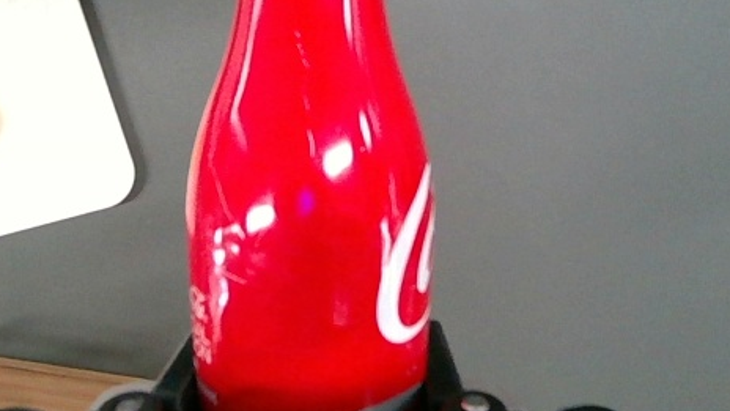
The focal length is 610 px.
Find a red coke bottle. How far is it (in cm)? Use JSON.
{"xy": [312, 216], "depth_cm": 10.3}
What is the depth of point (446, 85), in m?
0.570
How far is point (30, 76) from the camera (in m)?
0.542
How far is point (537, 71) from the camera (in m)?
0.574
